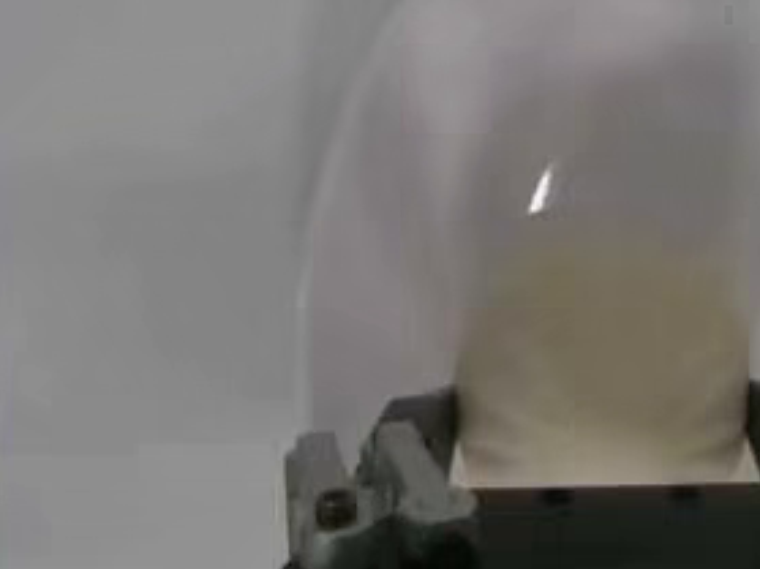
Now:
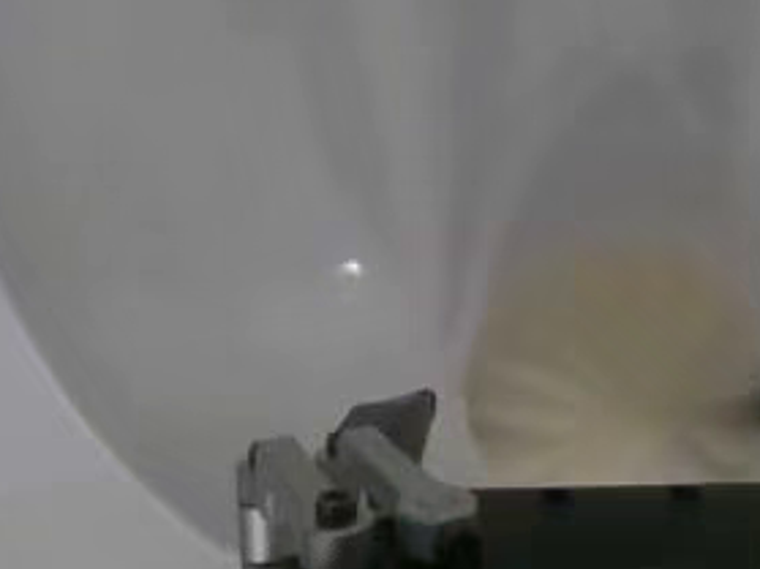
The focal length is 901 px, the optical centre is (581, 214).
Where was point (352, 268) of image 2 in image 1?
hidden
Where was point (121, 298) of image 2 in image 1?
out of view
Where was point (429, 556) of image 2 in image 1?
on the gripper
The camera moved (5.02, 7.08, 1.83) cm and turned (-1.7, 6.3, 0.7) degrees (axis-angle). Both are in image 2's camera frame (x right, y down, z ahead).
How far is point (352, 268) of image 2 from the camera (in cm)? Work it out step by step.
Match in image 1: hidden, so can't triangulate
Depth by eye ≈ 23.7 cm
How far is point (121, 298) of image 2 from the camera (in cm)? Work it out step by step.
Match in image 1: out of view, so can't triangulate
Depth by eye ≈ 21.5 cm
